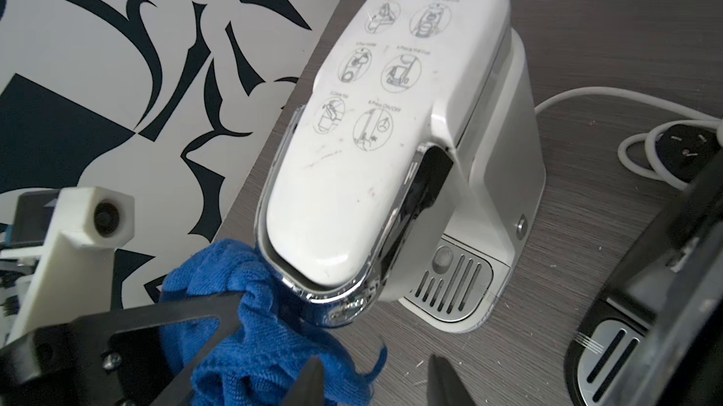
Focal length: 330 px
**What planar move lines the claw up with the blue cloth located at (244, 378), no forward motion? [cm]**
left 6.4 centimeters; down 5.5 centimeters

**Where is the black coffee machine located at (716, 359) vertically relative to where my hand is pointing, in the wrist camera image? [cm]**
up 1.3 centimeters

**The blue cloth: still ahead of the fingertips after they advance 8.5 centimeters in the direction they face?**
no

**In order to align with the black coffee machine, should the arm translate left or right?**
right

